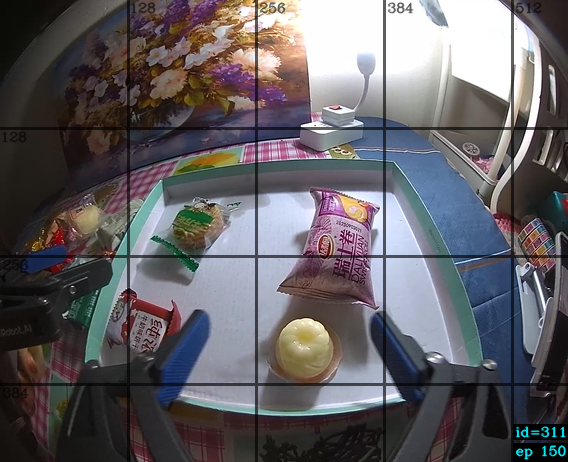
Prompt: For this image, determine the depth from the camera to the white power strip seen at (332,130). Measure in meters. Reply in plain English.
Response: It's 0.285m away.

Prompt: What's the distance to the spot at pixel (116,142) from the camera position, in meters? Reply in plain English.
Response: Depth: 0.302m.

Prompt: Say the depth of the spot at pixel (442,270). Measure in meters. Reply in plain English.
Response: The spot at pixel (442,270) sits about 0.148m away.

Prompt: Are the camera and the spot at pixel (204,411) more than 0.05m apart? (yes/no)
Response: Yes

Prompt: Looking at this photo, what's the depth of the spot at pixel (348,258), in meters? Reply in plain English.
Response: About 0.137m.

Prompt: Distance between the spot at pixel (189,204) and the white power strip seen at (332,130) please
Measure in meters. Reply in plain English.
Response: That's roughly 0.226m.

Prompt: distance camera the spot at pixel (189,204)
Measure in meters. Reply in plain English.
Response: Looks like 0.206m.

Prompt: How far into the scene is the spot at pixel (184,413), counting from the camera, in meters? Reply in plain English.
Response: The depth is 0.110m.

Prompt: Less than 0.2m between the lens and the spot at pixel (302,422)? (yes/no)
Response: Yes

